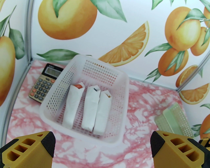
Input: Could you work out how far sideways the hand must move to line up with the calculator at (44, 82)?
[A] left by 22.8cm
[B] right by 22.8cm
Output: A
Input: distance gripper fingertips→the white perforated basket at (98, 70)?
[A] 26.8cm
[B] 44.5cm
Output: B
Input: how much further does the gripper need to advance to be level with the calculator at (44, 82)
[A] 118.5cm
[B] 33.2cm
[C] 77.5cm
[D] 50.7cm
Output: B
